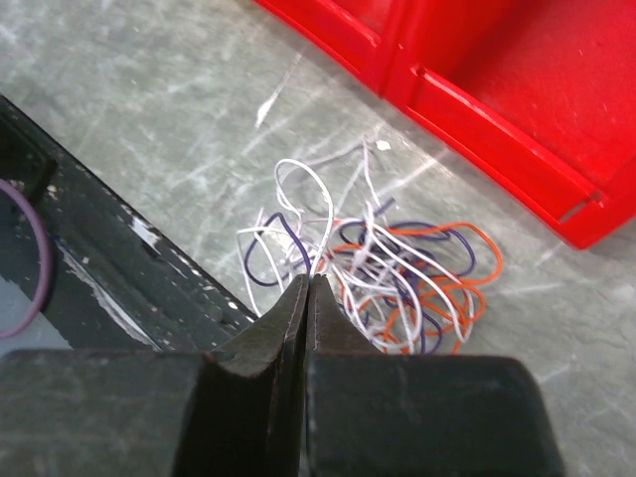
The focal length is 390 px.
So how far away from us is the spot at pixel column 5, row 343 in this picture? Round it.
33 centimeters
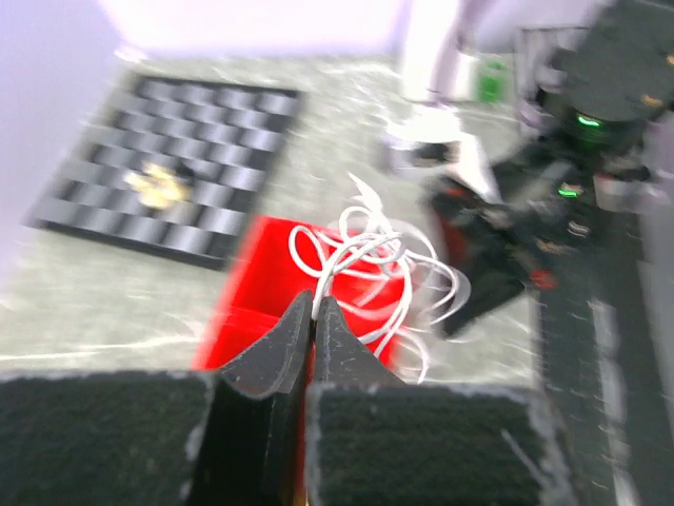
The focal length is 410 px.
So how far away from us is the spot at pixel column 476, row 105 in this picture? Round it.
61 centimeters
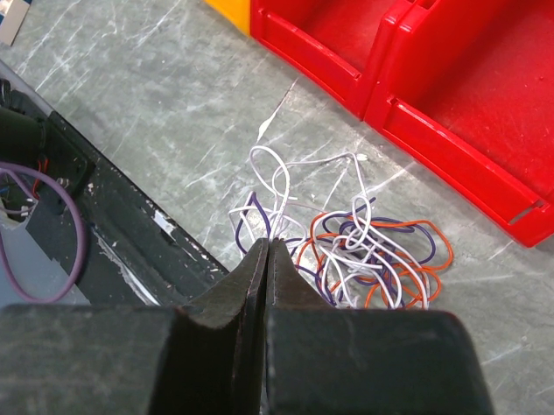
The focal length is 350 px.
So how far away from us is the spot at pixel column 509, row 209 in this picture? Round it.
18 centimeters
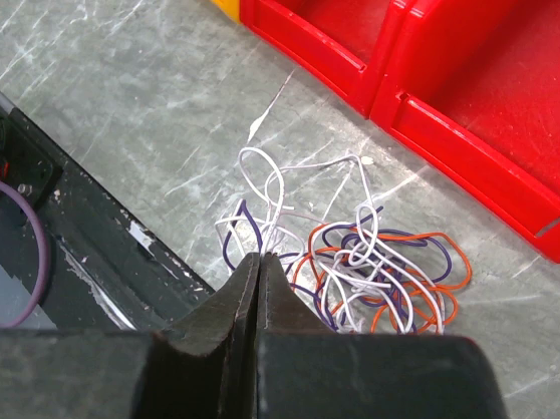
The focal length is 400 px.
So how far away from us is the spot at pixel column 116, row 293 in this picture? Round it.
32 centimeters
